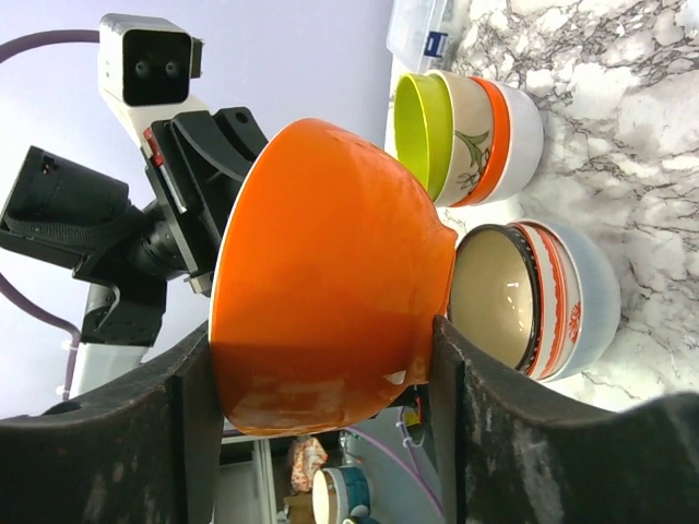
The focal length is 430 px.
The depth at the point at (179, 286) is 0.809 meters.
Comparing the point at (359, 191) with the point at (169, 502), the object at greater depth is the point at (359, 191).
The point at (241, 324) has a depth from the camera of 0.109 meters.
Straight-line distance, the point at (285, 469) to the point at (540, 397): 2.990 meters.
Out of the point at (296, 463) and the point at (540, 397), the one further from the camera is the point at (296, 463).
In this image, the depth of the point at (285, 469) is roughly 2.730 meters.
